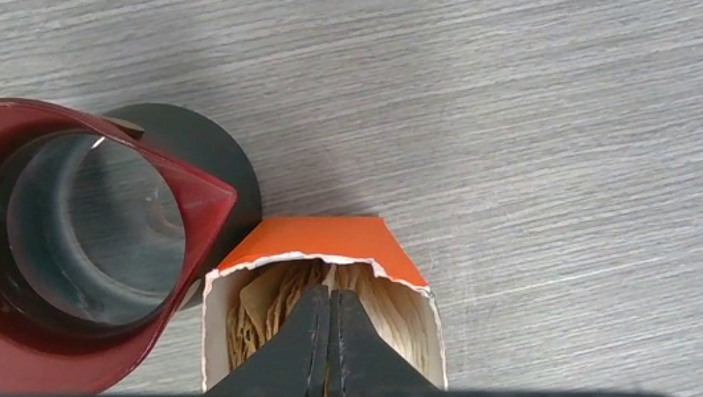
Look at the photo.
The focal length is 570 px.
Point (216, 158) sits 9 in from the camera.
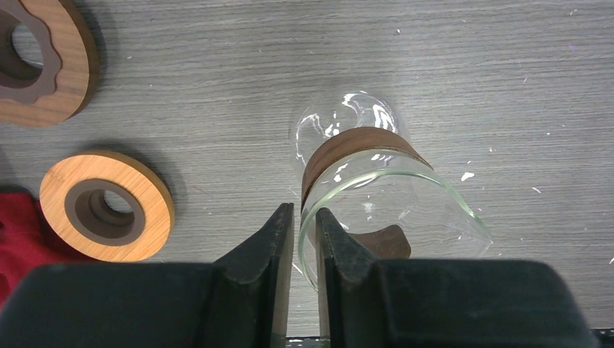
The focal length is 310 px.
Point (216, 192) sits 10 in from the camera.
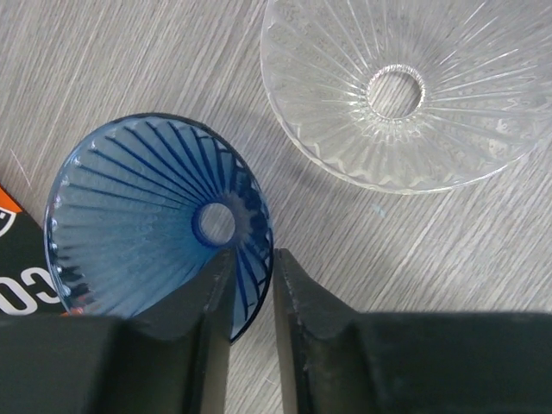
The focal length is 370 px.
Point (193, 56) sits 8 in from the camera.
